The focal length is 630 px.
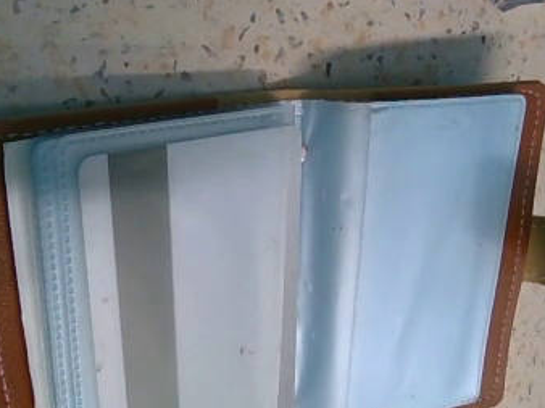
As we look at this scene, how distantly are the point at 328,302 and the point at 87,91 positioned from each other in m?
0.081

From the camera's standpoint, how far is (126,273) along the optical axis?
125 millimetres

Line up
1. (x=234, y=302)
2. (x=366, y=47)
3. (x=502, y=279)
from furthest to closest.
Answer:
1. (x=502, y=279)
2. (x=366, y=47)
3. (x=234, y=302)

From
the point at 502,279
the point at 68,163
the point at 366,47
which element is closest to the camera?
the point at 68,163

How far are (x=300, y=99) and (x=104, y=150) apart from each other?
53mm

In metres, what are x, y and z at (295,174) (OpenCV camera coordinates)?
(0.005, -0.007, 0.150)

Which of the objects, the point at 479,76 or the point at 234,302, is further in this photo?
the point at 479,76

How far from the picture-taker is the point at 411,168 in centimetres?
16.1

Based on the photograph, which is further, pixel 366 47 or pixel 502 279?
pixel 502 279

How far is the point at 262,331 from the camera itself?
15.4 cm

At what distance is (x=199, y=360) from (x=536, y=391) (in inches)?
7.38

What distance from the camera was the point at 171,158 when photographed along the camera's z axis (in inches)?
4.98

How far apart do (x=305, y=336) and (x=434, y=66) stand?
84mm

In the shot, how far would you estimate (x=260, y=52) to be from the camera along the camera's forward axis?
0.146 m

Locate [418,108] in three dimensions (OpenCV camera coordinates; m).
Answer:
(0.035, -0.023, 0.156)

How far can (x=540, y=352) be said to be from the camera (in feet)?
0.876

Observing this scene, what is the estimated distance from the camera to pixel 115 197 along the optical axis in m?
0.120

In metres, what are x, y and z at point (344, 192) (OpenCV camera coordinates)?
(0.017, -0.003, 0.155)

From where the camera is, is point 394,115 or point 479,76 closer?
point 394,115

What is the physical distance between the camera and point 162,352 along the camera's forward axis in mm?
136

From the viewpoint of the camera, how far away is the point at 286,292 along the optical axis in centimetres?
15.8

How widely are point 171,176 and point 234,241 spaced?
0.075 ft
